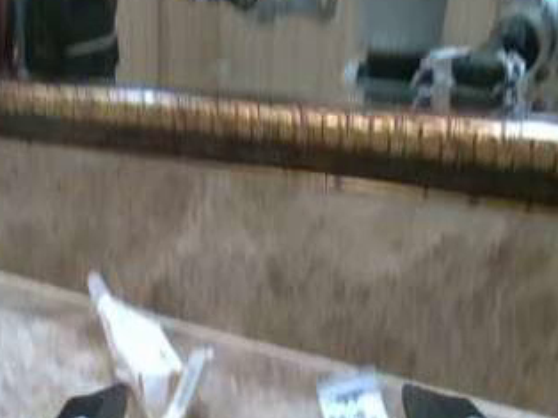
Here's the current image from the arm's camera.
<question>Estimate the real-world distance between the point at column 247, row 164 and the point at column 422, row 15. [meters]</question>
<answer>0.860</answer>
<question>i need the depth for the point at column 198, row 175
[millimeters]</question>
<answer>547</answer>
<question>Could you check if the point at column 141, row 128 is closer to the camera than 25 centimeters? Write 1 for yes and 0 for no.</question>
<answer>0</answer>
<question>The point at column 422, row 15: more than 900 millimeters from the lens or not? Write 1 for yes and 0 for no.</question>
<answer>1</answer>
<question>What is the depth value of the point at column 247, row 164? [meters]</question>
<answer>0.526</answer>
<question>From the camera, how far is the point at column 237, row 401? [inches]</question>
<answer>19.2</answer>
